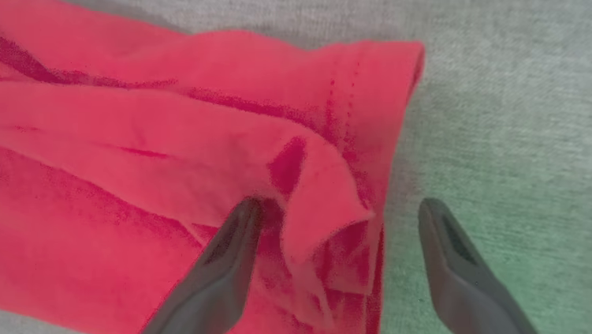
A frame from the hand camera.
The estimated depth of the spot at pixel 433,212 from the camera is 96 mm.
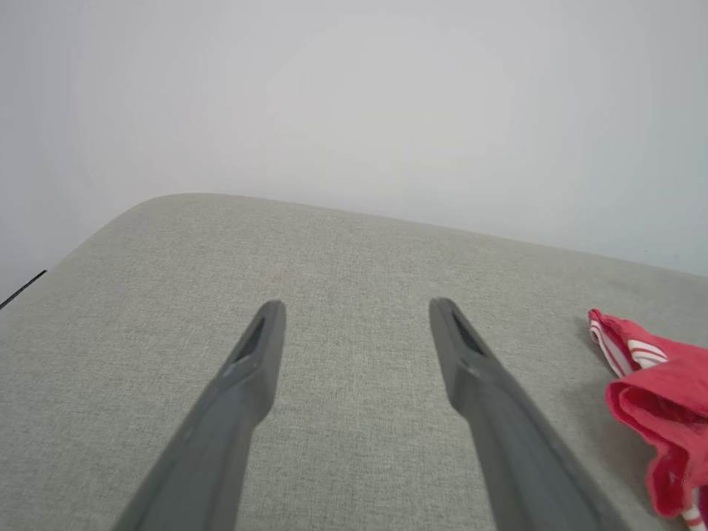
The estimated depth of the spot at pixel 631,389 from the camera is 209 mm.
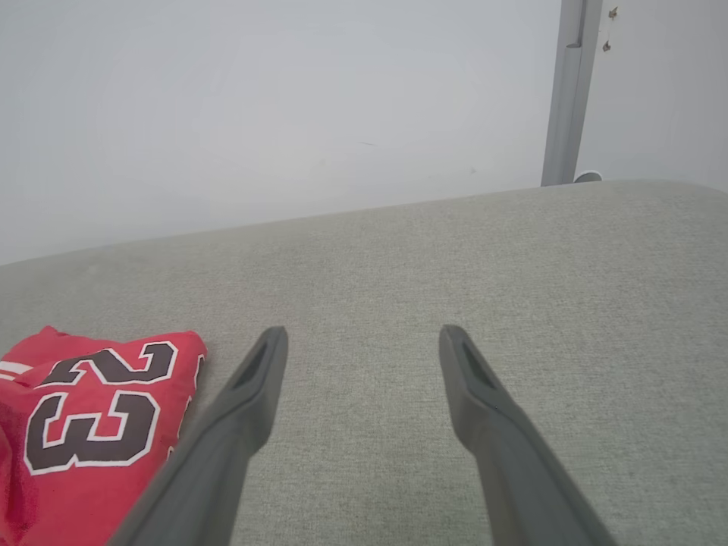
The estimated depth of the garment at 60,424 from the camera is 203 mm.
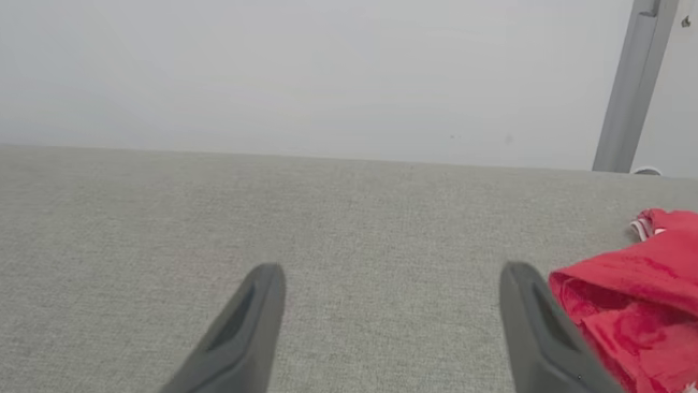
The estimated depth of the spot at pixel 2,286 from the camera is 303 mm.
